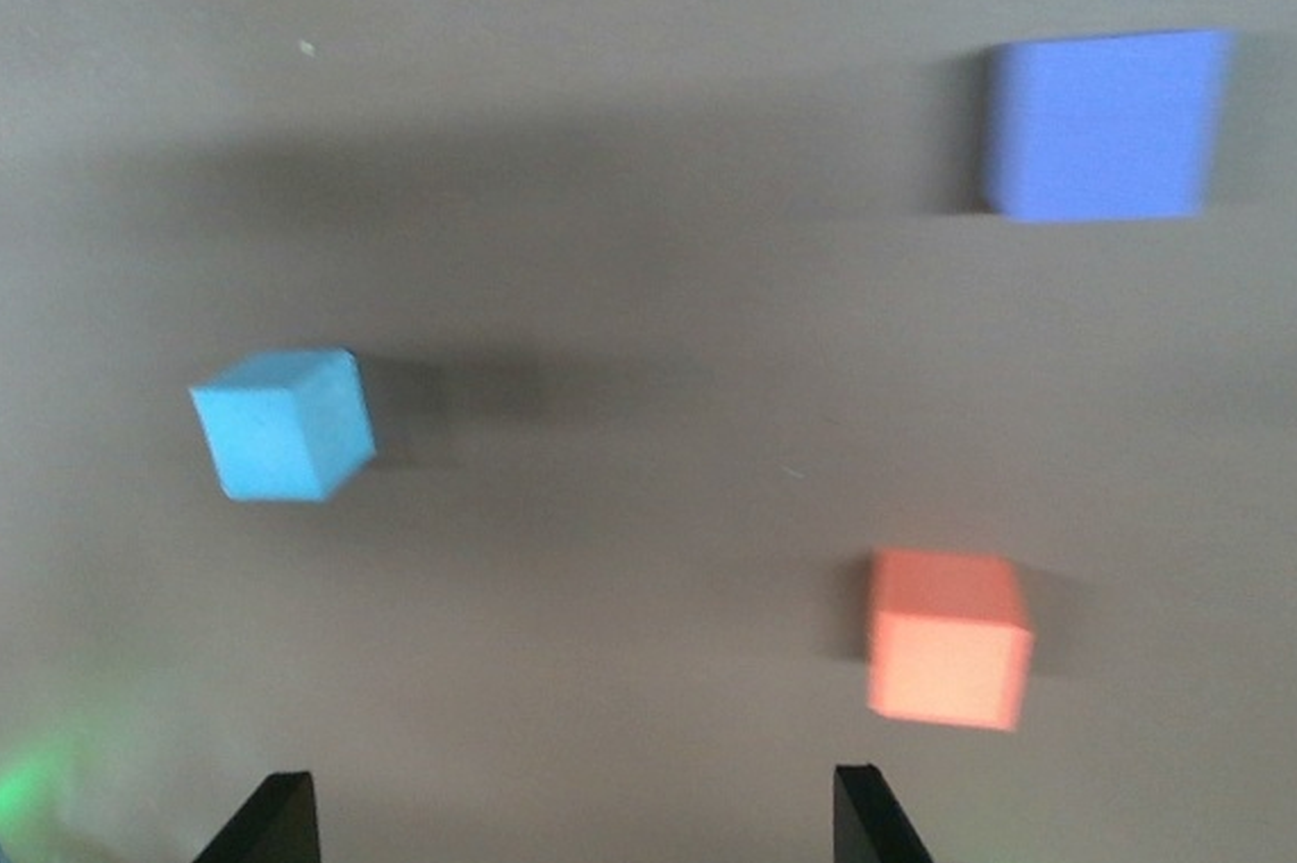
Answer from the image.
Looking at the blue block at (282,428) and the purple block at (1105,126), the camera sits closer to the purple block.
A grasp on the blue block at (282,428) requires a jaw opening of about 8.2 cm.
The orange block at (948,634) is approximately 7.5 cm in width.
